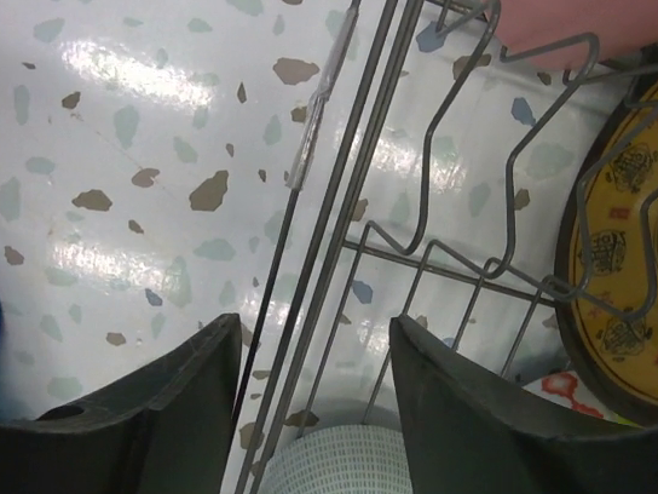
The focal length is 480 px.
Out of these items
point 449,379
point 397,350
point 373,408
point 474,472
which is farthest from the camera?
point 373,408

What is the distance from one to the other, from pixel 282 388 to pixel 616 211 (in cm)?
18.9

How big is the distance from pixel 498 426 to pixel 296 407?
21.7 cm

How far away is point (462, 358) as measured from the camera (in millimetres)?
104

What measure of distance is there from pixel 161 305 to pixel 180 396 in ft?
0.568

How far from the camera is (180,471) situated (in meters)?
0.087

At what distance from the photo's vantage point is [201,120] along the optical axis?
22.9 cm

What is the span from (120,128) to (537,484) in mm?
230

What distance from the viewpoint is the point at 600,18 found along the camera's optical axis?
15.7cm

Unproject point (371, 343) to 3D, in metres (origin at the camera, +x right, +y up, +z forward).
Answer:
(0.023, -0.052, 0.258)

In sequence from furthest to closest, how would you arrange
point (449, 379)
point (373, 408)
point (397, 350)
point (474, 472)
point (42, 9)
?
point (373, 408)
point (42, 9)
point (397, 350)
point (449, 379)
point (474, 472)

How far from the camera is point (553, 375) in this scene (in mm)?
238

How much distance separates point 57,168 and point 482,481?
0.237m

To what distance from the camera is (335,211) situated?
241 mm

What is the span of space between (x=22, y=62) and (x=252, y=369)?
18.7cm

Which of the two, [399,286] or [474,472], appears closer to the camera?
[474,472]

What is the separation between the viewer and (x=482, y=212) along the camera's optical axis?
0.245 meters

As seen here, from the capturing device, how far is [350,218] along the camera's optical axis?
0.796 feet

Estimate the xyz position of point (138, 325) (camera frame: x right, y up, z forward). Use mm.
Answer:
(-102, -42, 249)

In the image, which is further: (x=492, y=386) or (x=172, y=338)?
(x=172, y=338)

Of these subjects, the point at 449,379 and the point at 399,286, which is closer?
the point at 449,379

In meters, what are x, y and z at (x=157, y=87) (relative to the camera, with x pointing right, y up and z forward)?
(-0.081, 0.075, 0.225)

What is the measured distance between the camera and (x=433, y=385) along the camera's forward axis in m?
0.096
